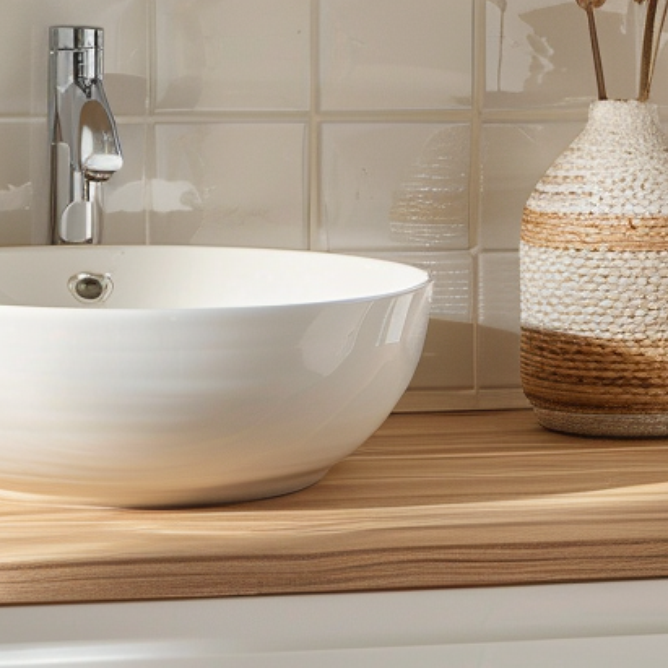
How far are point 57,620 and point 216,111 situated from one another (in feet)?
1.76

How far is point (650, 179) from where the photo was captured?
1.24 metres

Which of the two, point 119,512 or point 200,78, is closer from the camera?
point 119,512

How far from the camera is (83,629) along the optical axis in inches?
37.1

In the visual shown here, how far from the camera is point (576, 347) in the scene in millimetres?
1251

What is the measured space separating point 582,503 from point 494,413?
32 centimetres

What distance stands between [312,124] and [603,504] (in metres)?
0.45

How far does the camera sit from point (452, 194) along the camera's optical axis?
1.40 metres

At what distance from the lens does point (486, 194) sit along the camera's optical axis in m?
1.41

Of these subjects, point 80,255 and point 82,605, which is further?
point 80,255

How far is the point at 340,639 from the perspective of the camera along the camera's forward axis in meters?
0.98

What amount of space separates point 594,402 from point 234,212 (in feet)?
1.06

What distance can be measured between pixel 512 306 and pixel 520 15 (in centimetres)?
24

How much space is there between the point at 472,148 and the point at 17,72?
1.24ft

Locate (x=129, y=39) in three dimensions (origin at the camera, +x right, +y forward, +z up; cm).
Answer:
(-16, 133, 23)

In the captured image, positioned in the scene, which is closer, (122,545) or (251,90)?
(122,545)

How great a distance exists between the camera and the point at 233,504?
41.1 inches

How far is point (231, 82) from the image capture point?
4.43 feet

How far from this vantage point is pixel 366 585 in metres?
0.97

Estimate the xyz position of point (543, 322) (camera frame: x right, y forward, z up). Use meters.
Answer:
(0.15, 1.27, 0.01)

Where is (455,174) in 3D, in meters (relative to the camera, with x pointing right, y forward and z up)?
(0.10, 1.40, 0.13)
